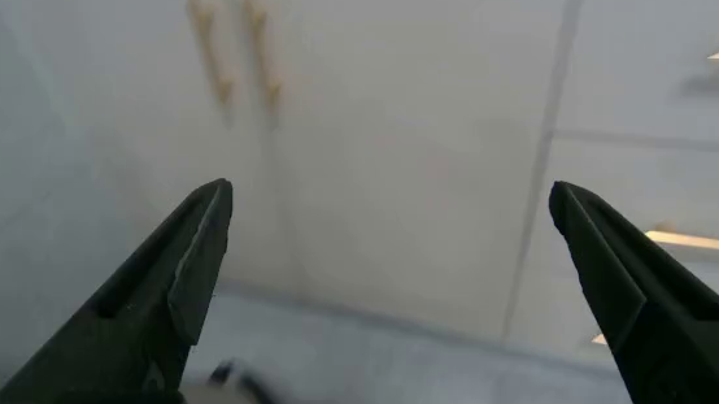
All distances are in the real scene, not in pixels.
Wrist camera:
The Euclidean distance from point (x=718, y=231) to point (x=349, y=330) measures 0.657 m.
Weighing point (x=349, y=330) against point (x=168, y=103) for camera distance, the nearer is point (x=168, y=103).
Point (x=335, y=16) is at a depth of 0.515 m.
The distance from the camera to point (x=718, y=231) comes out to 0.551 m.
